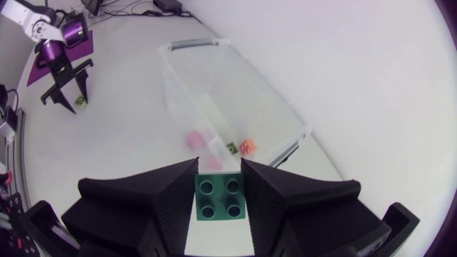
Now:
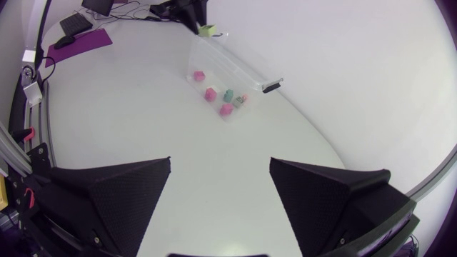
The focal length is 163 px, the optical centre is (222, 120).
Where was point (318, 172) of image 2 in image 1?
on the gripper
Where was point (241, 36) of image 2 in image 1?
[258, 38]
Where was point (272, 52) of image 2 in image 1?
[298, 64]
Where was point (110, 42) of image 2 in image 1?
[91, 51]
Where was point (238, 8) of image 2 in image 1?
out of view
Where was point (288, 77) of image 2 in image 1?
[317, 102]
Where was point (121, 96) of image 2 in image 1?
[84, 137]
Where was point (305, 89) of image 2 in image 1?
[336, 122]
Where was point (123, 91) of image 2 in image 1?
[88, 131]
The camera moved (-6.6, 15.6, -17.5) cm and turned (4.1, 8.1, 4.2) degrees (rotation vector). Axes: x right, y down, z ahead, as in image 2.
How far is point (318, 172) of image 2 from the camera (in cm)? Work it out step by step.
Same point in image 1: it moves with the camera, so can't triangulate
Estimated depth ≈ 6.5 cm
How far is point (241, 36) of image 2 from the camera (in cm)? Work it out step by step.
Same point in image 1: (258, 38)
Lens distortion: too large to triangulate
Estimated depth ≈ 77.3 cm
